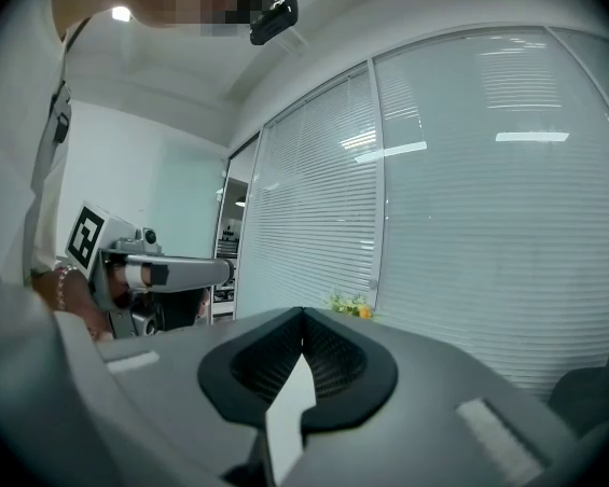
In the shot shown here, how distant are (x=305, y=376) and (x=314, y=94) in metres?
1.623

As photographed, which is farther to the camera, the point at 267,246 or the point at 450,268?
the point at 267,246

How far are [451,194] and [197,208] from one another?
236.1 centimetres

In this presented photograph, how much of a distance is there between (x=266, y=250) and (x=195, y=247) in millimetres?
1382

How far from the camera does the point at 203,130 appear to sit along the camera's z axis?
176.8 centimetres

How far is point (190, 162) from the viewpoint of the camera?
1.709 metres

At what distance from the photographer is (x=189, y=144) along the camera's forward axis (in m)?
1.664

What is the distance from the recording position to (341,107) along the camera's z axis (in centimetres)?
73.5

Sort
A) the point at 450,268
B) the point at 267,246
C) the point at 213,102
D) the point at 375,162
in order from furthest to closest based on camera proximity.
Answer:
the point at 213,102 > the point at 267,246 > the point at 375,162 > the point at 450,268

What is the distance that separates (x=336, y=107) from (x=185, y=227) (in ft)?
6.673

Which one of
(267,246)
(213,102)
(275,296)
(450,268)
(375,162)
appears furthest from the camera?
(213,102)

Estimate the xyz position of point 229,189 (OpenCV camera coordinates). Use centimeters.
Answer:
(-117.1, -83.2, 228.8)

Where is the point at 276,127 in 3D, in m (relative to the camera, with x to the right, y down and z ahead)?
(-0.245, -1.010, 1.208)

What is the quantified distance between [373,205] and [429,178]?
22.2 cm

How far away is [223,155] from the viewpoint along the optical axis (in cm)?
203.6

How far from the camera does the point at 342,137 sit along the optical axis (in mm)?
716

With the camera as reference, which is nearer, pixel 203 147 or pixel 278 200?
pixel 278 200

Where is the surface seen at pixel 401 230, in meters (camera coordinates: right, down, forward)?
(0.330, -0.042, 0.506)

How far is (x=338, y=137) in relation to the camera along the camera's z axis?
2.404 feet

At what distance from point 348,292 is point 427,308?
287 mm

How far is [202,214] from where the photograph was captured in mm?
1883

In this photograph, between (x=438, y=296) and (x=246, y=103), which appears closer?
(x=438, y=296)

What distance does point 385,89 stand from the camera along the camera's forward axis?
0.537 meters
